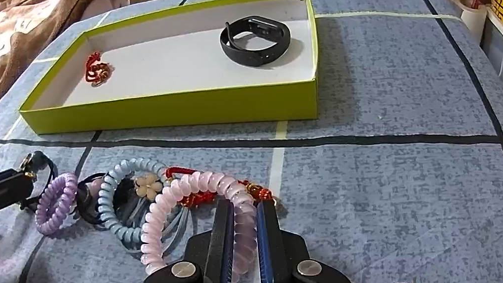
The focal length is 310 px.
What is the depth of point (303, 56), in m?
0.250
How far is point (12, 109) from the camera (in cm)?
31.9
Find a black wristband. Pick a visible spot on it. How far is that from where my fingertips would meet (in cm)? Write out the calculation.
Where the fingertips would meet: pixel (244, 217), depth ≈ 12.9 cm
Black wristband: pixel (273, 31), depth ≈ 26.6 cm
Forward = object depth − fingertip depth = 26.6 − 12.9 = 13.7 cm
Right of the fingertips ≈ 2.7 cm
Down from the fingertips ≈ -12.9 cm
Total distance = √(forward² + right² + down²) = √(13.7² + 2.7² + (-12.9)²) = 19.0 cm
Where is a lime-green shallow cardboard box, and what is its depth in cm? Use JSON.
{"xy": [173, 75], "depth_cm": 27.2}
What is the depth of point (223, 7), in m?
0.301
